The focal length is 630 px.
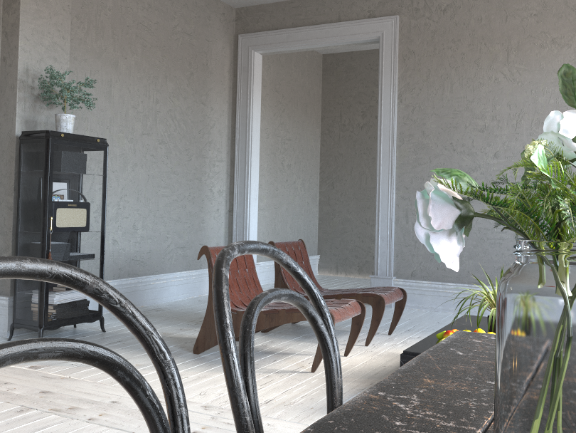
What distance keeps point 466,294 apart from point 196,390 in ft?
11.3

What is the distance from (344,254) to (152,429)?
855 centimetres

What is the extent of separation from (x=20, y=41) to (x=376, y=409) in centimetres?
459

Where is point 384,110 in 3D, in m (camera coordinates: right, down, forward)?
(0.99, -1.09, 6.41)

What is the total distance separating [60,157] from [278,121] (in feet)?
13.8

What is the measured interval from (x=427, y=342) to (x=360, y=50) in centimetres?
656

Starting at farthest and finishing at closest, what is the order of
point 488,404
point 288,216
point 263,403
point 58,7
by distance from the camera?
point 288,216 → point 58,7 → point 263,403 → point 488,404

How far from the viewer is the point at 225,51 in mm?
7195

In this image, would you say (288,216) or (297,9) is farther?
(288,216)

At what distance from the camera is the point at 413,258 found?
6.29 metres

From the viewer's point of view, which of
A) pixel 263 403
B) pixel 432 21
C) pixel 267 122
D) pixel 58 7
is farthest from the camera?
pixel 267 122

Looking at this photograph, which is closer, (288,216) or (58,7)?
(58,7)

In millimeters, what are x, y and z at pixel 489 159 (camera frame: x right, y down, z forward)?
(1921, -538, 5927)

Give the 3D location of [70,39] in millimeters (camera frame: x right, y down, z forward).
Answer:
(-1804, -1470, 5245)

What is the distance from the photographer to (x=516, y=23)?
5.80m

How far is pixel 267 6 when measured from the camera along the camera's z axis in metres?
7.12

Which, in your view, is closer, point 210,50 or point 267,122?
point 210,50

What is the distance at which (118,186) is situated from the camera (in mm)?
5791

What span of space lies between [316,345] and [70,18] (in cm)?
317

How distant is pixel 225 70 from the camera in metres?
7.21

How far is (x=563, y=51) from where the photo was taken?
560 centimetres

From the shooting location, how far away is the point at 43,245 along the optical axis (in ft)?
14.3

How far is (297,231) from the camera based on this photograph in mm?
8864
